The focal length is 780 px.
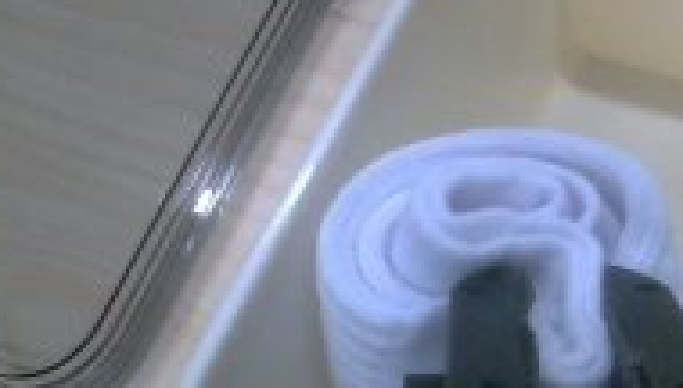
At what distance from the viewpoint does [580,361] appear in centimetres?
8.3

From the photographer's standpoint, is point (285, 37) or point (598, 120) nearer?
point (598, 120)

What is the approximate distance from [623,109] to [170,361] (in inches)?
4.78

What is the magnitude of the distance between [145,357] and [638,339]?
0.137 meters

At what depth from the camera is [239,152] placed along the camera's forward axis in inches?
8.02

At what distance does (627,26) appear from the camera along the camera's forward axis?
0.567 ft

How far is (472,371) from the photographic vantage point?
0.076 metres

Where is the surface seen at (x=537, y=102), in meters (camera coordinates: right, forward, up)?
(0.046, 0.183, 0.022)

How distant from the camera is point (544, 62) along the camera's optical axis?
0.180 meters

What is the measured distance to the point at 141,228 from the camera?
0.204m

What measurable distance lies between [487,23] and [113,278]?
0.360ft

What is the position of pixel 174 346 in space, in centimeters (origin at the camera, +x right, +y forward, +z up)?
(-3.8, 18.9, -3.6)

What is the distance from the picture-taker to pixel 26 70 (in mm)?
235

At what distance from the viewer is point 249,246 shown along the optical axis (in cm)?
19.6

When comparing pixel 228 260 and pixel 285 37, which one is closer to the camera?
pixel 228 260

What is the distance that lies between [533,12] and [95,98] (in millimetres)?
120

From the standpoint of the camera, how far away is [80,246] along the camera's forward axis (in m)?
0.207

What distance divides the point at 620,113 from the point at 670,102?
12 mm

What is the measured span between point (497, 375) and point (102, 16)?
0.190 m

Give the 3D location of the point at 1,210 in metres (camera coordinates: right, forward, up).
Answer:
(-0.085, 0.218, -0.005)
